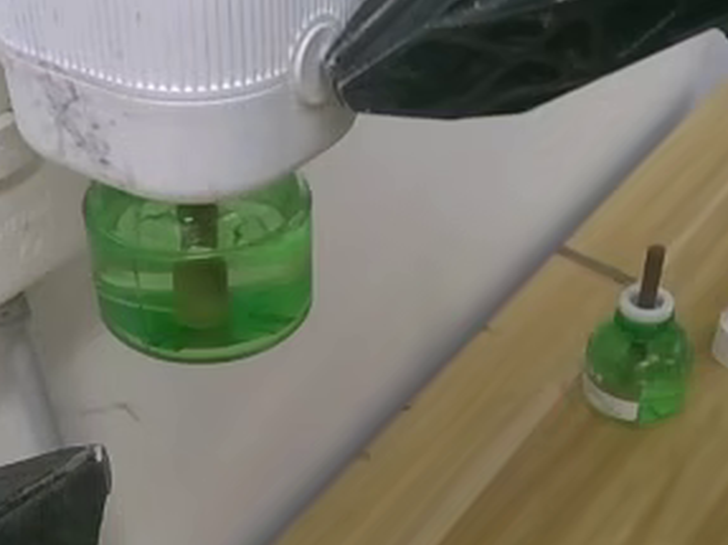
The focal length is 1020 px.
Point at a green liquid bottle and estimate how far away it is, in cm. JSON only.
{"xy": [199, 280], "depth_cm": 17.2}
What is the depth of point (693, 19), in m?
0.144
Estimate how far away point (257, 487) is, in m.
0.362
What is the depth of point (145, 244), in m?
0.169
